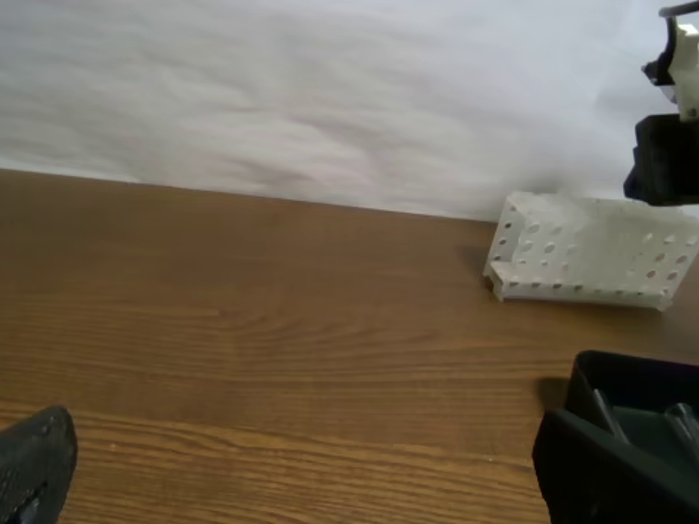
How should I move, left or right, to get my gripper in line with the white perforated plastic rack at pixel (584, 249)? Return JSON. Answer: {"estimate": "right"}
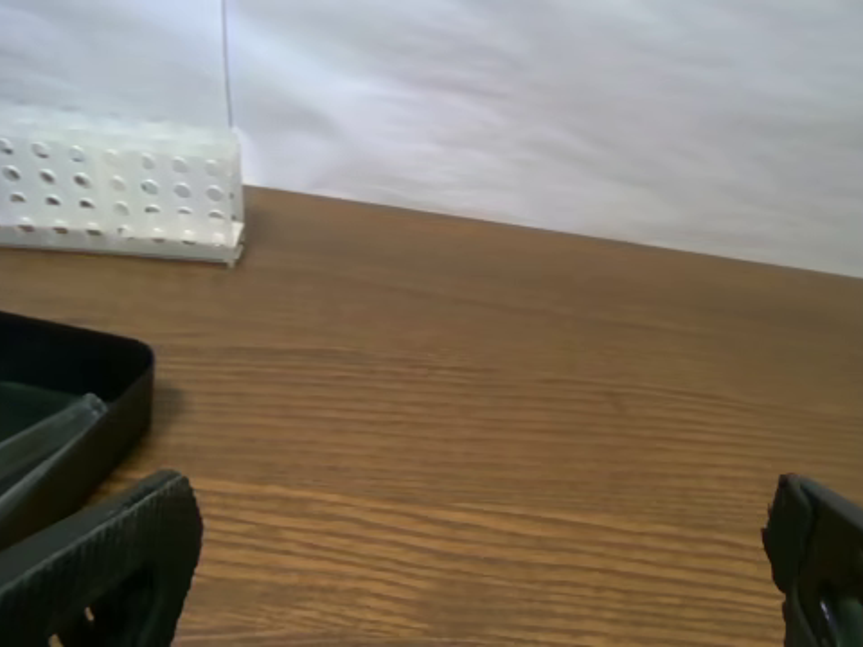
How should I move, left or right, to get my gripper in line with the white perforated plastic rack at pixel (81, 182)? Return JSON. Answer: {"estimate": "left"}
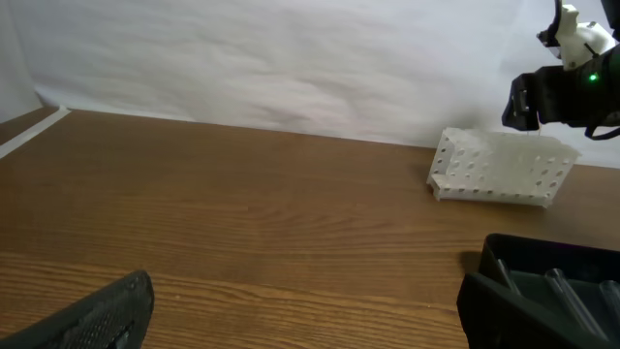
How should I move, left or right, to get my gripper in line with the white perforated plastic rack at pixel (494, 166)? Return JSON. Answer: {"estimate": "right"}
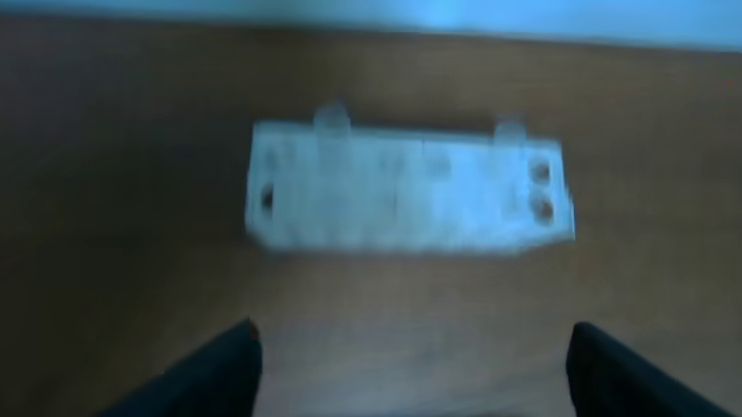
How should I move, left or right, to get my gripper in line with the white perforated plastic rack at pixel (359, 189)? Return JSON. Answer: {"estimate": "left"}
